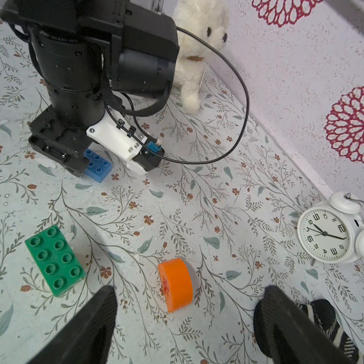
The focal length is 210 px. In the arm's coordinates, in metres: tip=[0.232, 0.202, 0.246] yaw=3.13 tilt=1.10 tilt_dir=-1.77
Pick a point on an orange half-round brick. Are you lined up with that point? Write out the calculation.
Orange half-round brick: at (176, 285)
Where the gripper would land if it went straight down: (132, 320)
Offset right in the image: about 0.050 m
Offset up in the image: about 0.039 m
Image right, in the arm's axes = (cos(yaw), sin(yaw)) = (cos(3.13), sin(3.13)) = (-1.000, 0.012)
Image up, in the arm's axes = (-sin(yaw), cos(yaw)) = (-0.012, -1.000)
Move = offset right * image right + offset up * image up = 0.050 * (-1.000, 0.012) + 0.039 * (-0.012, -1.000) = (-0.050, -0.038) m
Goal = tip + move = (0.232, 0.202) + (-0.050, -0.038) = (0.182, 0.164) m
Length of the move = sqrt((-0.050)^2 + (-0.038)^2) = 0.063 m
Lined up (within 0.02 m)? 0.063 >= 0.02, so no
